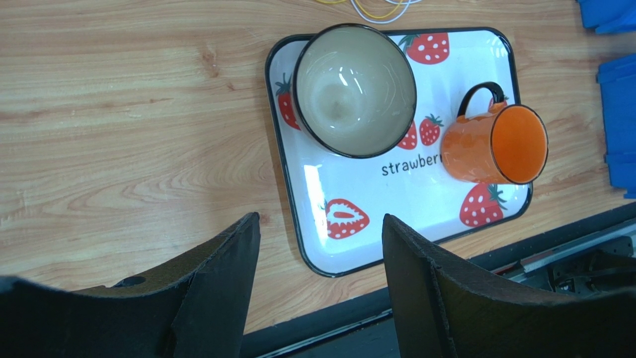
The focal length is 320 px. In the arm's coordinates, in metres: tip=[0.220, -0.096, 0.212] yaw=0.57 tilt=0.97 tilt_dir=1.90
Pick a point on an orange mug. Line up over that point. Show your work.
Orange mug: pixel (504, 135)
Spot straight below the gripper: (257, 208)
Gap right in the picture ≈ 0.286 m
Gap up in the picture ≈ 0.091 m
Picture right, in the arm's axes = (cos(yaw), sin(yaw)) = (cos(0.57), sin(0.57)) = (0.842, 0.540)
Picture up, in the arm's axes = (-sin(yaw), cos(yaw)) = (-0.540, 0.842)
Move = gap right × picture right + gap up × picture up = 0.286 × (0.842, 0.540) + 0.091 × (-0.540, 0.842) = (0.192, 0.231) m
Goal = tip + move = (0.220, -0.096) + (0.192, 0.231) = (0.412, 0.135) m
Length of the move = √(0.192² + 0.231²) = 0.300 m
Lined up already (within 0.02 m)? 0.300 ≥ 0.02, so no
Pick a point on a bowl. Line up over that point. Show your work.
Bowl: pixel (354, 93)
Spot straight below the gripper: (257, 208)
Gap right in the picture ≈ 0.101 m
Gap up in the picture ≈ 0.130 m
Picture right, in the arm's axes = (cos(yaw), sin(yaw)) = (cos(0.57), sin(0.57)) = (0.842, 0.540)
Picture up, in the arm's axes = (-sin(yaw), cos(yaw)) = (-0.540, 0.842)
Move = gap right × picture right + gap up × picture up = 0.101 × (0.842, 0.540) + 0.130 × (-0.540, 0.842) = (0.015, 0.164) m
Goal = tip + move = (0.220, -0.096) + (0.015, 0.164) = (0.235, 0.068) m
Length of the move = √(0.015² + 0.164²) = 0.165 m
Lined up already (within 0.02 m)? 0.165 ≥ 0.02, so no
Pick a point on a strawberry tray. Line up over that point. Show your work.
Strawberry tray: pixel (345, 190)
Spot straight below the gripper: (257, 208)
Gap right in the picture ≈ 0.100 m
Gap up in the picture ≈ 0.021 m
Picture right, in the arm's axes = (cos(yaw), sin(yaw)) = (cos(0.57), sin(0.57)) = (0.842, 0.540)
Picture up, in the arm's axes = (-sin(yaw), cos(yaw)) = (-0.540, 0.842)
Move = gap right × picture right + gap up × picture up = 0.100 × (0.842, 0.540) + 0.021 × (-0.540, 0.842) = (0.073, 0.072) m
Goal = tip + move = (0.220, -0.096) + (0.073, 0.072) = (0.293, -0.024) m
Length of the move = √(0.073² + 0.072²) = 0.103 m
Lined up already (within 0.02 m)? 0.103 ≥ 0.02, so no
